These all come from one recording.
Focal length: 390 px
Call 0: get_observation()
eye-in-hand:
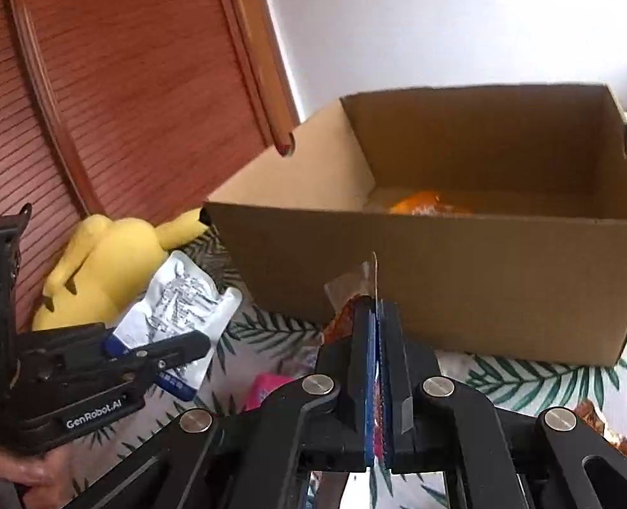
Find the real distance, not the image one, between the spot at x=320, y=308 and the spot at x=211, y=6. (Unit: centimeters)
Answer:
113.1 cm
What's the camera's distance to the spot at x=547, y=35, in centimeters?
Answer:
140.0 cm
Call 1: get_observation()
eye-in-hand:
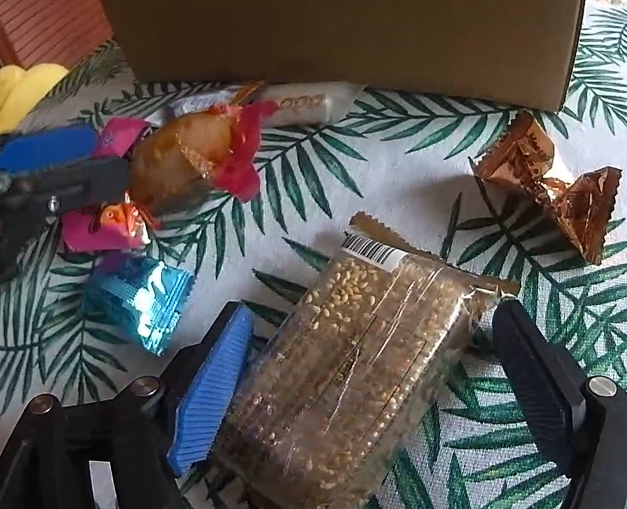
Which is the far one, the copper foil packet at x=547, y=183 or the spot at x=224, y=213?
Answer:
the spot at x=224, y=213
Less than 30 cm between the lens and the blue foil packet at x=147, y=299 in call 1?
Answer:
yes
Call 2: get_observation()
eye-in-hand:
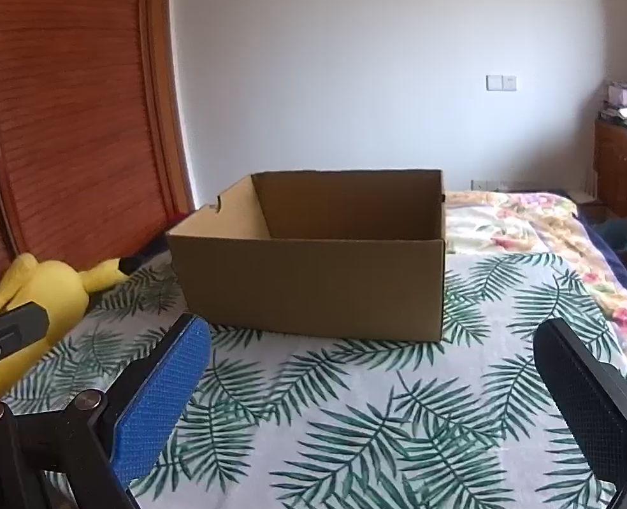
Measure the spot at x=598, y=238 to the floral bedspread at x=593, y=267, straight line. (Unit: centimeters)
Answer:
20.0 cm
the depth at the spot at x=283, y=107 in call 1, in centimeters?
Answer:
18.5 cm
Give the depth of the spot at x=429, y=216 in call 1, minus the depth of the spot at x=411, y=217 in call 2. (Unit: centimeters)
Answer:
-42.5 cm
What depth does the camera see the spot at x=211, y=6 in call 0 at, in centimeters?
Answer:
102.8 cm
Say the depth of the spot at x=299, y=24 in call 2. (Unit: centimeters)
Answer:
190.8 cm
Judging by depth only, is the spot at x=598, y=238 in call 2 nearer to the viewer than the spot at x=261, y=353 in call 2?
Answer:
no
